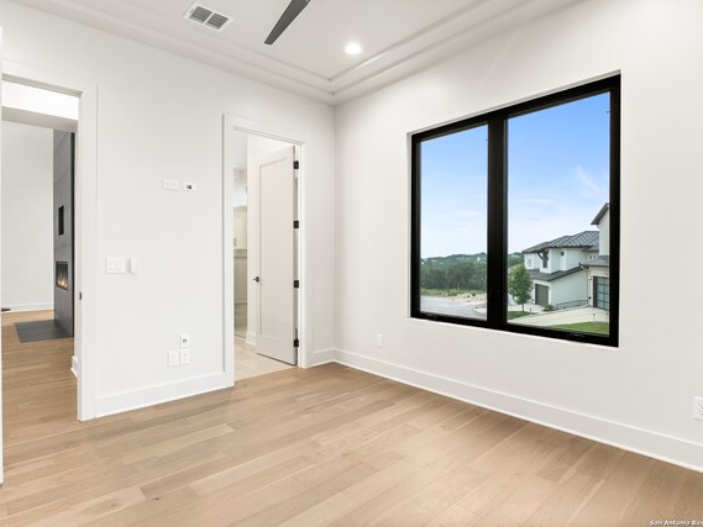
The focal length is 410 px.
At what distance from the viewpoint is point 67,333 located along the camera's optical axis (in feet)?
20.3

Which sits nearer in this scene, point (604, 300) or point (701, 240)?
point (701, 240)

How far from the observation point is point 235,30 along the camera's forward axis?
320 cm

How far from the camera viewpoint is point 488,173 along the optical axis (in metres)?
3.32

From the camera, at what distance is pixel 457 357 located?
342cm

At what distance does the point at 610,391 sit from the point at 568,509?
0.95 metres

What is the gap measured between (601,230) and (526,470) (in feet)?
5.39

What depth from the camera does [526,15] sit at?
9.33 feet

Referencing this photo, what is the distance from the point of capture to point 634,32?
246 cm

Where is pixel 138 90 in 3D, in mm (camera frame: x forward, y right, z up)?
(3264, -1674, 1365)

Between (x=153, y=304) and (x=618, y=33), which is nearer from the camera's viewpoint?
(x=618, y=33)

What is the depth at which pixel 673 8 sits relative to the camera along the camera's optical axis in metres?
2.31

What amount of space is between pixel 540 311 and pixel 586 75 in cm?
166

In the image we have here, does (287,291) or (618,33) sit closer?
(618,33)

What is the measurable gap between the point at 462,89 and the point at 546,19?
2.43 ft

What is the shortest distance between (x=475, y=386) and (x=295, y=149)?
9.89 feet

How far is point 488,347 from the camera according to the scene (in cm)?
320

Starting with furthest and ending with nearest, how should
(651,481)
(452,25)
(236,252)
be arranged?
(236,252) → (452,25) → (651,481)

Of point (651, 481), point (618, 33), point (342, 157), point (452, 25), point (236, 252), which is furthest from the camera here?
point (236, 252)

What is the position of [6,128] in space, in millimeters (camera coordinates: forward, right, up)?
(8645, -7142, 2794)

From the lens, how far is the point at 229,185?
12.2 ft

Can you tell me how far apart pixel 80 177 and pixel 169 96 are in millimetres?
979

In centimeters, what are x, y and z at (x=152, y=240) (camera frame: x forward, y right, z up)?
(333, -160, 19)
